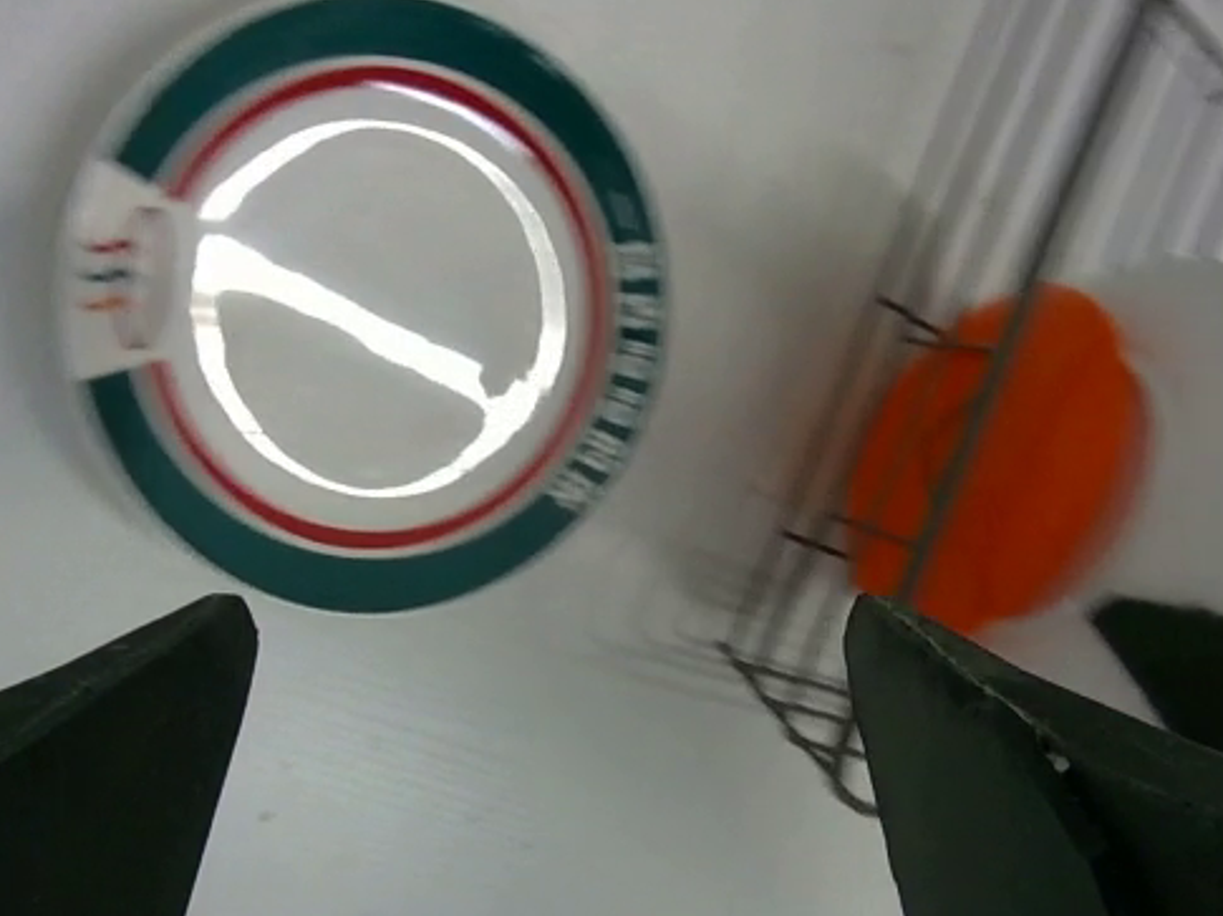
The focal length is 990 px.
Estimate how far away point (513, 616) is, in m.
0.39
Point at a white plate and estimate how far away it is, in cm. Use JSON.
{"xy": [364, 266], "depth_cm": 31.8}
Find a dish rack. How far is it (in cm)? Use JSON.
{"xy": [1133, 117], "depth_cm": 48.7}
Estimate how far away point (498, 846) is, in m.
0.42
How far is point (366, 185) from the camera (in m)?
0.31
